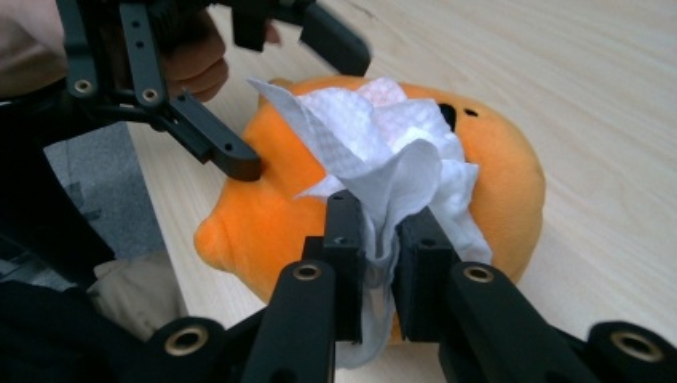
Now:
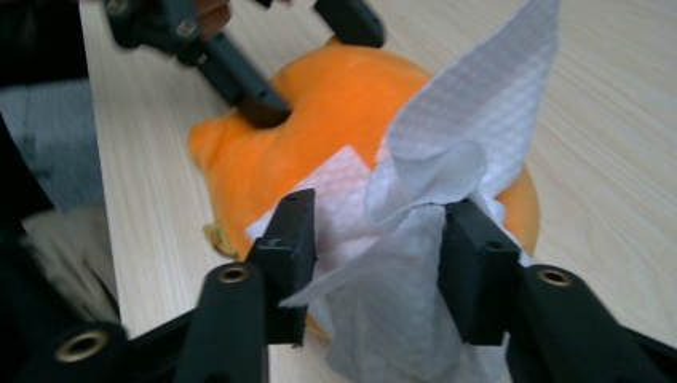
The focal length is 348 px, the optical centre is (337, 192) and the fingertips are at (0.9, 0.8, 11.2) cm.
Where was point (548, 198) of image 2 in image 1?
[576, 170]
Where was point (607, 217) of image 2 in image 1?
[640, 179]
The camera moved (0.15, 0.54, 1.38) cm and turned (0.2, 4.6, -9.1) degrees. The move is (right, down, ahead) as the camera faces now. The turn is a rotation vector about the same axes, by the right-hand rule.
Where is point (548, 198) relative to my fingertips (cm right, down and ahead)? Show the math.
In image 1: (576, 170)
Lens distortion: small
Corrected for the turn = (576, 170) rotated by (-0.2, -4.6, 9.1) degrees = (537, 206)
Shift in x = 537 − 548 = -11 px
Pixels from centre = 537 − 337 = 200 px
Depth = (focal length × move right − pixels from centre × move ahead) / shift = (348 × 0.15 − 200 × 1.38) / (-11) = (52.2 − 276) / (-11) = -223.8 / (-11) = 20.3 cm
Right of the camera = (x − centre x) × depth / focal length = (548 − 337) × 20.3 / 348 = 12.3 cm
Down from the camera = (y − centre y) × depth / focal length = (198 − 192) × 20.3 / 348 = 0.4 cm
From the fingertips = (right, down, depth) − fingertips = (12.3, 0.4, 20.3) − (0.9, 0.8, 11.2) = (11.4, -0.4, 9.1) cm
Is that point where the fingertips would close? no
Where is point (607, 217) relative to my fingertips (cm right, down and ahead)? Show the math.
In image 1: (640, 179)
Lens distortion: small
Corrected for the turn = (640, 179) rotated by (-0.2, -4.6, 9.1) degrees = (592, 224)
Shift in x = 592 − 607 = -15 px
Pixels from centre = 592 − 337 = 255 px
Depth = (focal length × move right − pixels from centre × move ahead) / shift = (348 × 0.15 − 255 × 1.38) / (-15) = (52.2 − 351.9) / (-15) = -299.7 / (-15) = 20.0 cm
Right of the camera ≈ 15.7 cm
Down from the camera ≈ 1.5 cm
From the fingertips = (right, down, depth) − fingertips = (15.7, 1.5, 20.0) − (0.9, 0.8, 11.2) = (14.8, 0.7, 8.8) cm
Is that point where the fingertips would close? no
